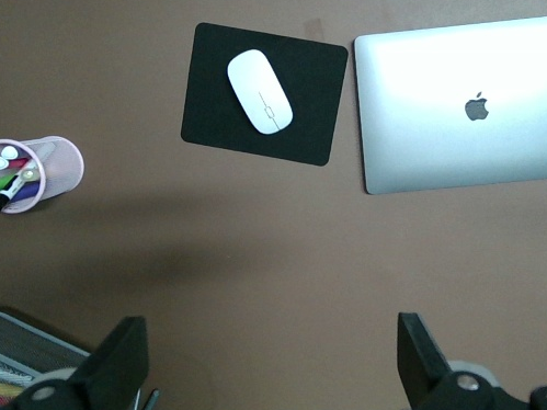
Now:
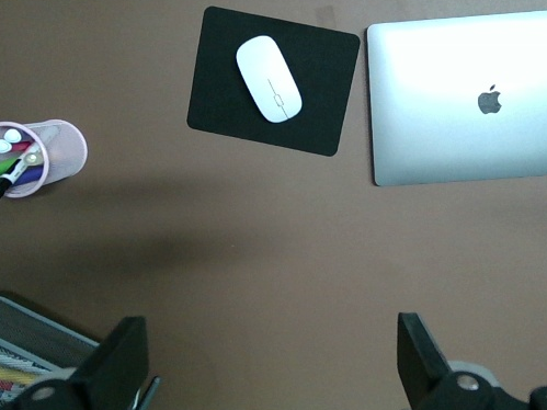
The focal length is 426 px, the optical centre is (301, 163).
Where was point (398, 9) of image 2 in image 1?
[384, 20]
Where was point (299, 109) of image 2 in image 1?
[290, 120]
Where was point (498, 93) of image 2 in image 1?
[484, 100]
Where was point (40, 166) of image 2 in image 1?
[36, 181]
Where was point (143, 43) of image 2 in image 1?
[136, 60]
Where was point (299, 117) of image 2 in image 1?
[291, 128]
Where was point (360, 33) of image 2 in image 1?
[347, 45]
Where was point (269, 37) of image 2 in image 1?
[259, 51]
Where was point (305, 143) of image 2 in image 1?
[297, 153]
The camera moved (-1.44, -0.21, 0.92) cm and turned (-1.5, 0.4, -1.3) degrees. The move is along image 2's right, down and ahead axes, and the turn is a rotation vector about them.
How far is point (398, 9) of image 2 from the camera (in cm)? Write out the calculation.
In image 1: (384, 20)
Lens distortion: small
With the camera's turn undone = (384, 20) rotated by (1.5, -0.4, 1.3) degrees = (385, 10)
Disparity in x = 385 − 398 = -13 px
Pixels from centre = 385 − 301 = 84 px
Depth = (focal length × move right − pixels from centre × move ahead) ÷ disparity = (426 × (-1.44) − 84 × 0.92) ÷ (-13) = (-613.44 − 77.28) ÷ (-13) = -690.72 ÷ (-13) = 53.1 cm
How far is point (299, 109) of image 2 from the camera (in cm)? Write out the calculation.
In image 1: (290, 120)
Lens distortion: small
With the camera's turn undone = (290, 120) rotated by (1.5, -0.4, 1.3) degrees = (288, 108)
Disparity in x = 288 − 299 = -11 px
Pixels from centre = 288 − 301 = -13 px
Depth = (focal length × move right − pixels from centre × move ahead) ÷ disparity = (426 × (-1.44) − (-13) × 0.92) ÷ (-11) = (-613.44 − (-11.96)) ÷ (-11) = -601.48 ÷ (-11) = 54.7 cm
